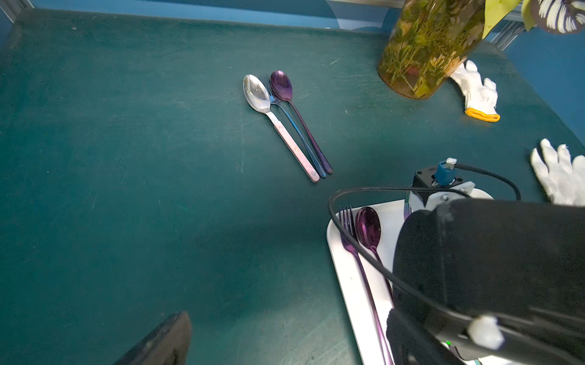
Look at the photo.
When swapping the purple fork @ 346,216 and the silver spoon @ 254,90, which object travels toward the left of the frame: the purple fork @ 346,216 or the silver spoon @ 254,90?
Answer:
the purple fork
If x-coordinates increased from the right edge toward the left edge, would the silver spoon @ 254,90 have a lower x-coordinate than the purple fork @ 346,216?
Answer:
no
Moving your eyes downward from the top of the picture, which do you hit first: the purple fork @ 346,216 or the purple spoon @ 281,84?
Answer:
the purple spoon
